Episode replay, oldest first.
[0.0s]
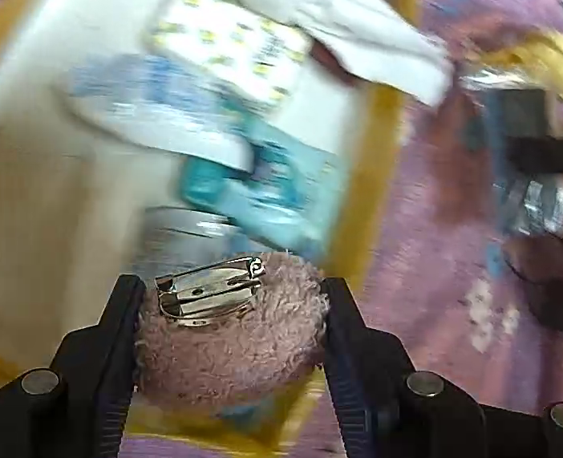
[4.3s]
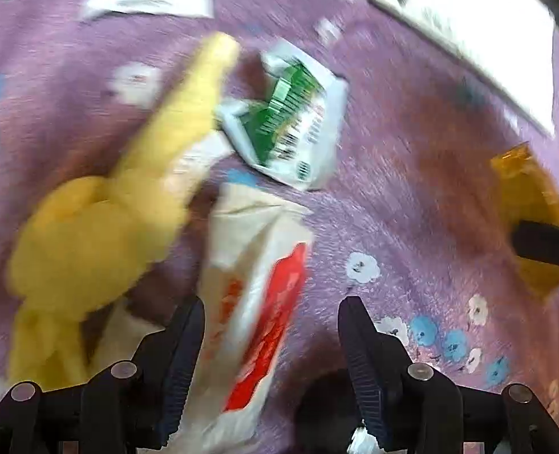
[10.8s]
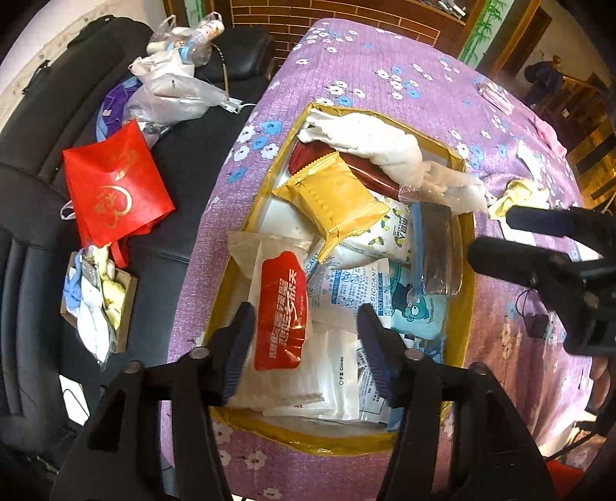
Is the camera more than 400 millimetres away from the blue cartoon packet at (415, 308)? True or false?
false
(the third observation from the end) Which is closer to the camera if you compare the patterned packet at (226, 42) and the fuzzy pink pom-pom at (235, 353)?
fuzzy pink pom-pom
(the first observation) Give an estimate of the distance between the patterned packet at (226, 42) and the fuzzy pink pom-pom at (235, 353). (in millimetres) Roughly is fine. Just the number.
171
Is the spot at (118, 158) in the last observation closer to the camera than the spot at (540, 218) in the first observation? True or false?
false
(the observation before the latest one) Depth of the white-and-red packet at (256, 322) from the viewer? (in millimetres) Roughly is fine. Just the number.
132
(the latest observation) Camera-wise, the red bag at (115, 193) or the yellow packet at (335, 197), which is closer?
yellow packet
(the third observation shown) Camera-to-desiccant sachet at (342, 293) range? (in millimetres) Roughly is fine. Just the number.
160
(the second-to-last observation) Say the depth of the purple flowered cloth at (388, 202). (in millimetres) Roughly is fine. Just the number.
185
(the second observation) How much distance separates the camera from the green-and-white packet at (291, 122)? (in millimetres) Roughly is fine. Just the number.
160
